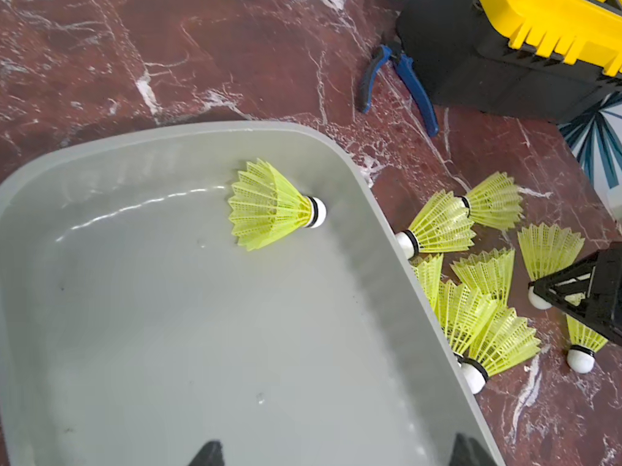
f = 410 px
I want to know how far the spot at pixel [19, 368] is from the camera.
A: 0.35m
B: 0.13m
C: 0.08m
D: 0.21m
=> D
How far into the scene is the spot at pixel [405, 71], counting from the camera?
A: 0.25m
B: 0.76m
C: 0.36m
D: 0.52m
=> D
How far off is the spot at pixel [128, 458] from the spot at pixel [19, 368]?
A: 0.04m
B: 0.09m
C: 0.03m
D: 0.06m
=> B
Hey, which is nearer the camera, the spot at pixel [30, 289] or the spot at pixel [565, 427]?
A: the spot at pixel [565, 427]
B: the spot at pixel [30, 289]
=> B
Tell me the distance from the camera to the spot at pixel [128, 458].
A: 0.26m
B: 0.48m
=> A
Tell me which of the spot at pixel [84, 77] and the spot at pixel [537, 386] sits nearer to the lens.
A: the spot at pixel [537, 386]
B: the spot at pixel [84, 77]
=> B
